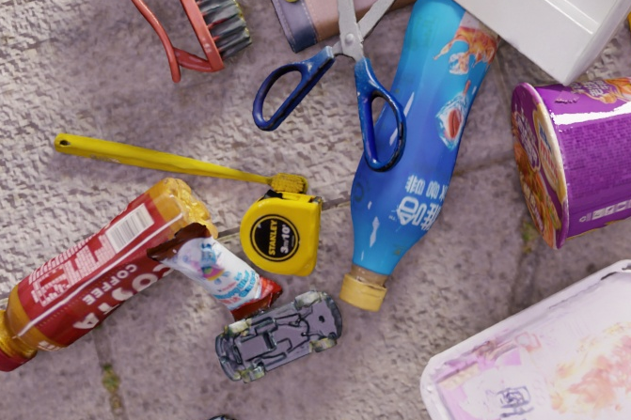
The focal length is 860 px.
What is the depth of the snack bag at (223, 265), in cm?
59.0
